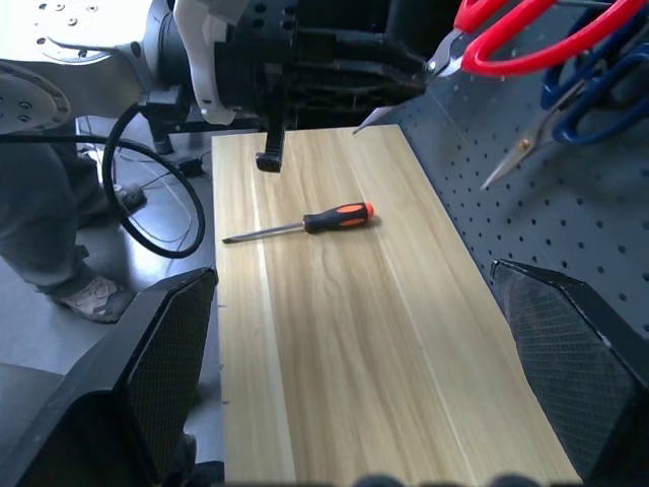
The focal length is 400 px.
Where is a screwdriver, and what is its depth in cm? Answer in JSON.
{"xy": [357, 213], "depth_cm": 47.0}
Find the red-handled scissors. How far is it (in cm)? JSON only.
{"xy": [619, 17], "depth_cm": 15.1}
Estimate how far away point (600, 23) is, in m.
0.154
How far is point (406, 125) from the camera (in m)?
0.598
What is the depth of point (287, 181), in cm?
53.0
